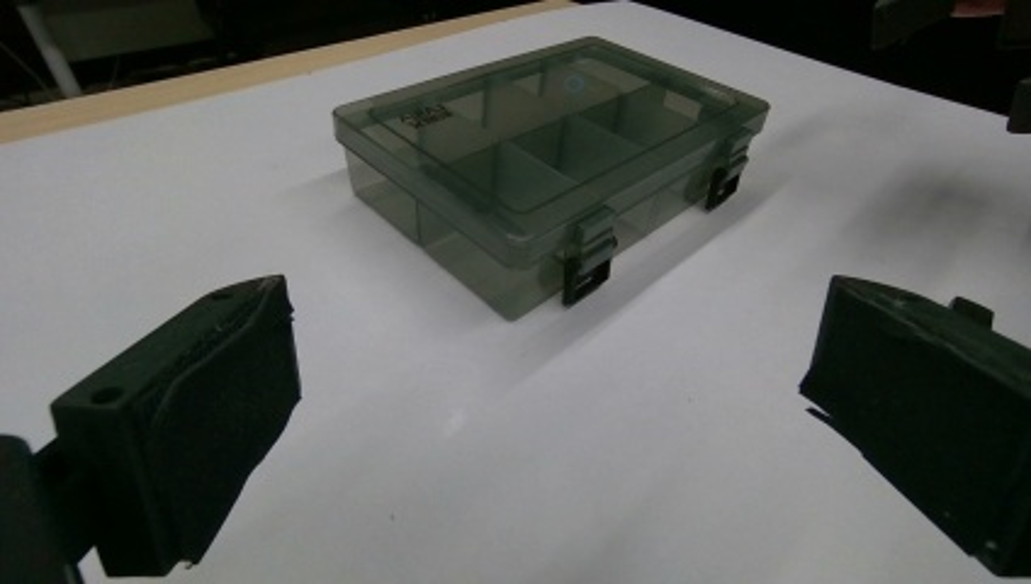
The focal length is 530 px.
Confirm or deny: the box at (528, 159) is wider than 8 cm.

yes

Determine the distance from the box at (528, 159) to the small latch at (592, 246). Tell me briefly.

5 cm

length the small latch at (592, 246) please
Tell me briefly.

Maybe 4 cm.

